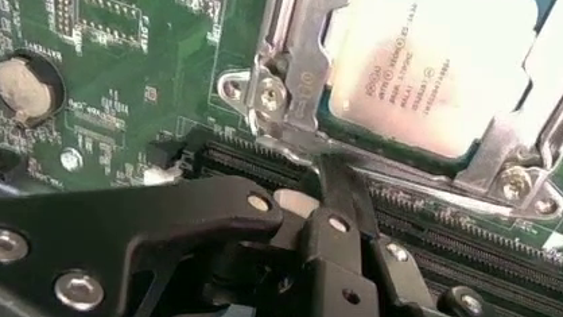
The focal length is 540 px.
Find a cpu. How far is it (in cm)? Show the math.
Location: (449, 57)
Edges: (348, 28), (524, 90)
Apparent size = sqrt((524 - 348)^2 + (90 - 28)^2) = 187 px
True size ≈ 4.5 cm
Distance from the camera = focal length * true size / apparent size = 540 * 4.5 / 187 = 13.0 cm
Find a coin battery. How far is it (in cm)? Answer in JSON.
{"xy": [28, 88], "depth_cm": 16.9}
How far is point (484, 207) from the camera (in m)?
0.154
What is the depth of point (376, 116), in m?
0.140
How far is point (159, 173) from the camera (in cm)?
15.9
